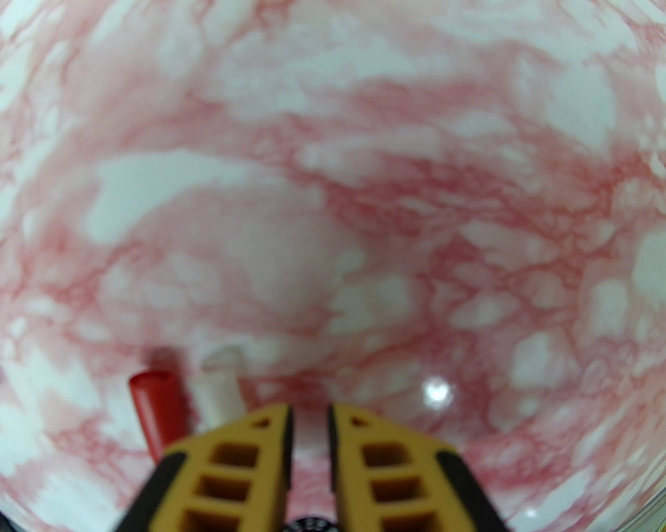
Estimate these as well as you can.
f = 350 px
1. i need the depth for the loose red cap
I'd say 10 cm.
